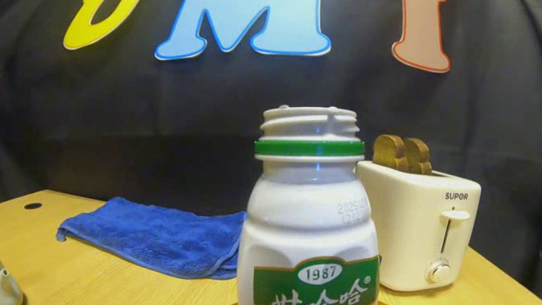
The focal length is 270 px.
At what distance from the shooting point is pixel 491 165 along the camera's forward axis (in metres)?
0.425

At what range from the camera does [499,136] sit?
41.7cm

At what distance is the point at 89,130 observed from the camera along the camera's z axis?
1.689ft

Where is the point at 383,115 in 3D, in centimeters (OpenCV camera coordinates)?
(21.1, -8.6, 46.0)

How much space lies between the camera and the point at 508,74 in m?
0.407

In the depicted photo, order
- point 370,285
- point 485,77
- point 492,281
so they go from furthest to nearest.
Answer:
point 485,77 → point 492,281 → point 370,285

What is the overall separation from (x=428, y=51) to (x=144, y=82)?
0.602m

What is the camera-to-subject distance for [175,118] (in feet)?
1.596

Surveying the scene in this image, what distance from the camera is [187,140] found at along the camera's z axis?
48.9 cm

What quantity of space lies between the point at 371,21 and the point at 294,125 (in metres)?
0.510

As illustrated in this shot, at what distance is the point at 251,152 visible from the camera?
47.9cm

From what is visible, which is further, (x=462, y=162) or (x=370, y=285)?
(x=462, y=162)

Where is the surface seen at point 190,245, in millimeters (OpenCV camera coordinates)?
(-119, 144, 334)

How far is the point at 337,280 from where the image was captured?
0.224ft

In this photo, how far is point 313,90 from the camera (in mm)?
460

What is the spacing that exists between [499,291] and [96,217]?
674mm

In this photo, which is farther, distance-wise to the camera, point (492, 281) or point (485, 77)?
point (485, 77)

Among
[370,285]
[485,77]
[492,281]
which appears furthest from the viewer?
[485,77]

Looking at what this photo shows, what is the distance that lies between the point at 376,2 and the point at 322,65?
0.748 feet

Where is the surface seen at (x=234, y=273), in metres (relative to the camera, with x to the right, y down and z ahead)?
(-0.051, 0.175, 0.298)

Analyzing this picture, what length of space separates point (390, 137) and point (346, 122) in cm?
28.6

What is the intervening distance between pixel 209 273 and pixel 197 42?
46.5 centimetres

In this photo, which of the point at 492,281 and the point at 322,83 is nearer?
the point at 492,281
